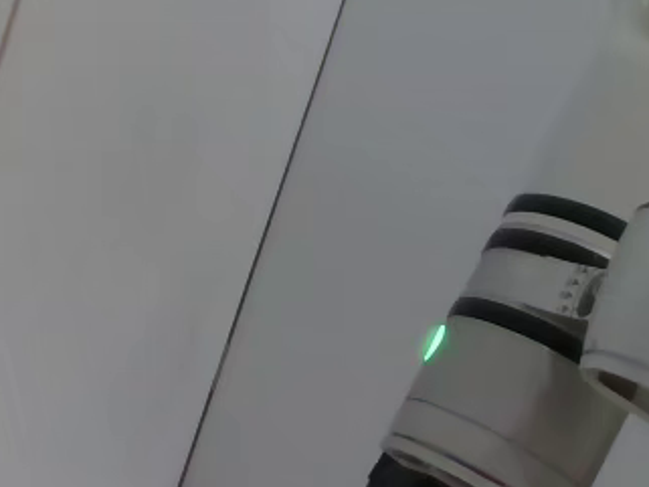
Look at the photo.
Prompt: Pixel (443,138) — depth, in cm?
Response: 98.5 centimeters

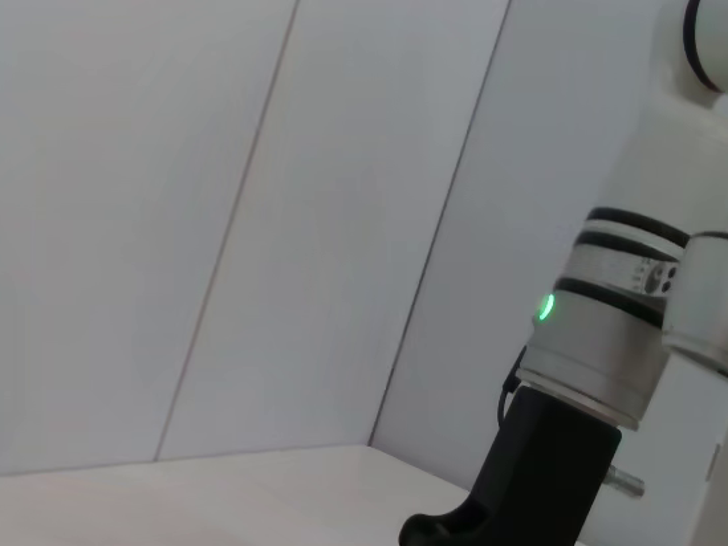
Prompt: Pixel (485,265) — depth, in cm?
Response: 99.2 centimeters

